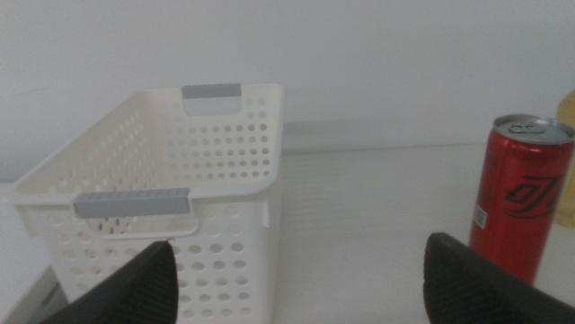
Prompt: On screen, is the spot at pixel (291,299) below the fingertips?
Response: yes

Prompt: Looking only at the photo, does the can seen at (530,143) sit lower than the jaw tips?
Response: no

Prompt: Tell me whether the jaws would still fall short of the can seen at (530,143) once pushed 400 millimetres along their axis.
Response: no

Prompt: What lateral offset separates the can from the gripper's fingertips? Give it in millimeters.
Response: right: 162 millimetres

